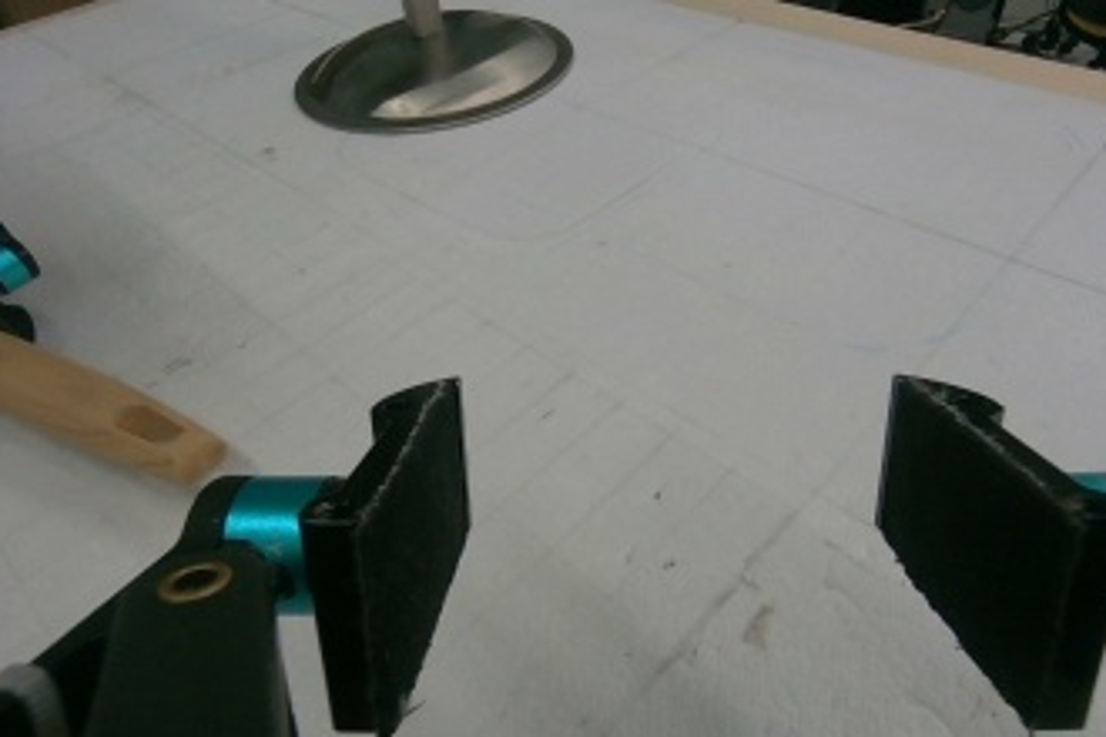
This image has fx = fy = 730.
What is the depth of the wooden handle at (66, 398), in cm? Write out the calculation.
True size ≈ 2.1 cm
Endpoints: (51, 434), (81, 367)
Size in pixels = √((81 - 51)² + (434 - 367)²) = 73 px
Depth = focal length × true size / size in pixels = 730 × 2.1 / 73 = 21.0 cm
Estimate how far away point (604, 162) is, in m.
0.307
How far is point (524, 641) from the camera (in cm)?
16.3
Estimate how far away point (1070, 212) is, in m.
0.257
